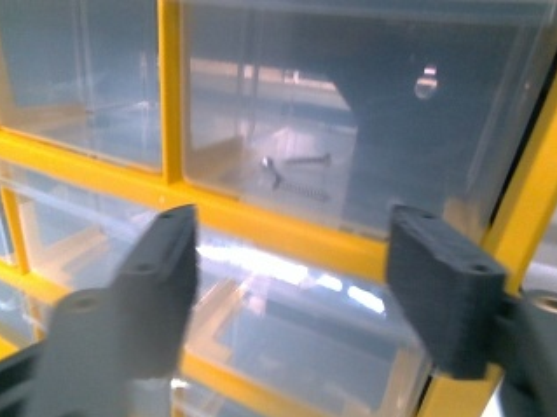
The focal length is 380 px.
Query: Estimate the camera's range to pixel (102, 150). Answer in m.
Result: Depth: 0.174 meters.
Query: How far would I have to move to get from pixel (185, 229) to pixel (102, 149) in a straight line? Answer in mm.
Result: That's roughly 109 millimeters.
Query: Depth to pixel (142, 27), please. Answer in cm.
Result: It's roughly 14.2 centimeters from the lens.
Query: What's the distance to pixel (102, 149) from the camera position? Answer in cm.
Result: The depth is 17.4 centimeters.
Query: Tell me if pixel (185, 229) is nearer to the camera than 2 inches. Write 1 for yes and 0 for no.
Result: 0
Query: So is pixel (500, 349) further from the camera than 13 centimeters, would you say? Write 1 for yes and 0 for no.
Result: 0
